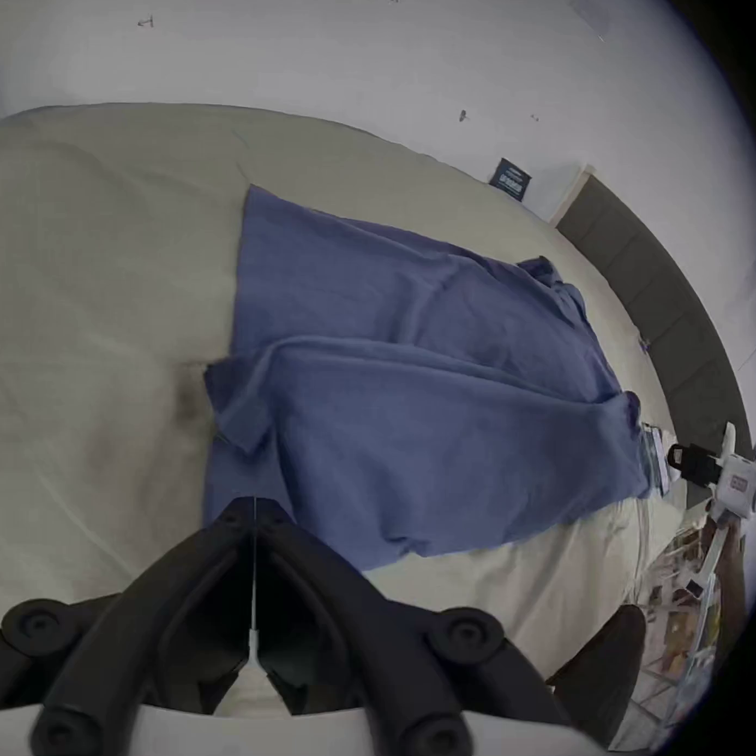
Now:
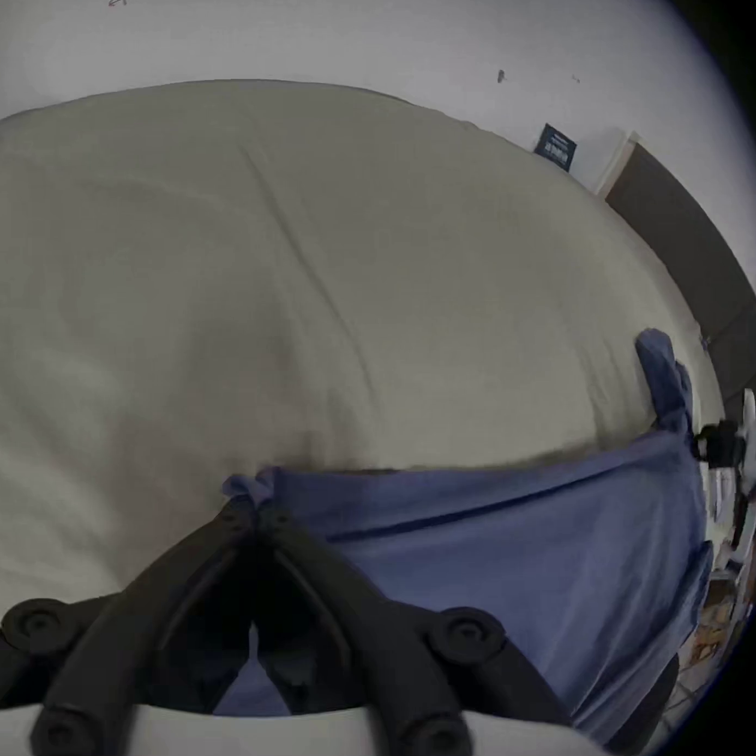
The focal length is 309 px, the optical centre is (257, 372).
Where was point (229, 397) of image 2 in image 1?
[232, 282]
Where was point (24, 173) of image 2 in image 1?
[69, 155]
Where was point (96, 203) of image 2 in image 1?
[140, 183]
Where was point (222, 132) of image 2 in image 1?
[226, 149]
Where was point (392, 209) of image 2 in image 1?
[338, 208]
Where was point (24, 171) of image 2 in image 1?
[68, 153]
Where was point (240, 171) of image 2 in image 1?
[239, 176]
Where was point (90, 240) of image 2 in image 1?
[140, 203]
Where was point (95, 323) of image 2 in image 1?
[149, 244]
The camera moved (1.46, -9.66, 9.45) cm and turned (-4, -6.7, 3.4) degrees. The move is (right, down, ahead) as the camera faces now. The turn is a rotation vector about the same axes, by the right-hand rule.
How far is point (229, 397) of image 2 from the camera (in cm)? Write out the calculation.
Match in image 1: (232, 282)
Lens distortion: small
With the camera's turn undone = (232, 282) rotated by (4, 6.7, -3.4) degrees = (262, 259)
Disparity in y = 259 - 397 = -138 px
Pixels from centre = 259 - 372 = -113 px
Depth = (focal length · move down - pixels from centre · move ahead) / disparity = (309 · (-9.66) - (-113) · 9.45) / (-138) = (-2984.94 - (-1067.85)) / (-138) = -1917.09 / (-138) = 13.9 cm
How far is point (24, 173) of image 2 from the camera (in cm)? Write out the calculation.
Match in image 1: (69, 155)
Lens distortion: too large to triangulate
Depth by eye ≈ 24.8 cm
